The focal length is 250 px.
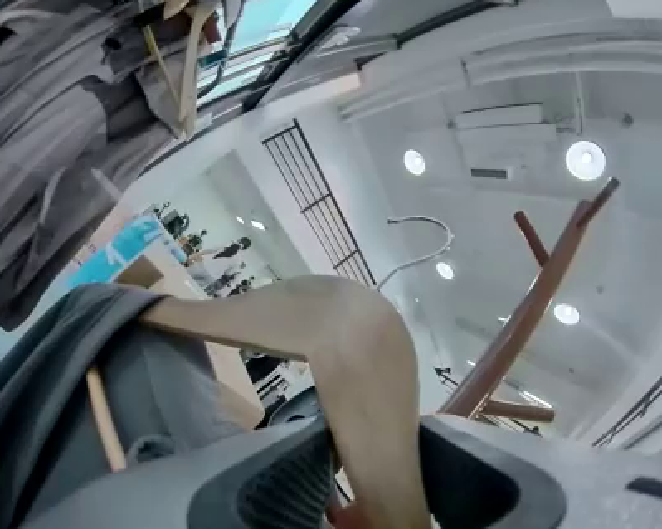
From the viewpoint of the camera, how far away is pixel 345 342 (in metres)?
0.10

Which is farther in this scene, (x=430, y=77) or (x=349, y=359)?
(x=430, y=77)

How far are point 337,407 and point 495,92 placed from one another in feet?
13.91

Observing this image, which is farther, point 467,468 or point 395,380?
point 395,380

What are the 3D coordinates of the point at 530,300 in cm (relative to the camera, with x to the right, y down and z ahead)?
(22.9, 3.7, 23.2)

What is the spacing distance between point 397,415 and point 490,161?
4.42 metres

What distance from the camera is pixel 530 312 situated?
0.22 meters

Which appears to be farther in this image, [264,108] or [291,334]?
[264,108]

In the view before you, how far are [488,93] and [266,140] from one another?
11.534 feet

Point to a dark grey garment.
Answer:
(53, 375)

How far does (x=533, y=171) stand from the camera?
2882 millimetres

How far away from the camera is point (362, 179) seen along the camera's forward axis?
5.28 meters

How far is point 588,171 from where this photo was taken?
6.855ft

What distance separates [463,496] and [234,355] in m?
0.81

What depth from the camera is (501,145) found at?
3.06m

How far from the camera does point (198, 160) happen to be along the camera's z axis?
10.239 feet

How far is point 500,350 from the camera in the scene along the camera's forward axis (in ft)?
0.68

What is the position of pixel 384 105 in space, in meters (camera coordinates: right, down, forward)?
(0.803, -2.708, 3.874)

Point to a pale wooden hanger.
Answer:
(362, 375)
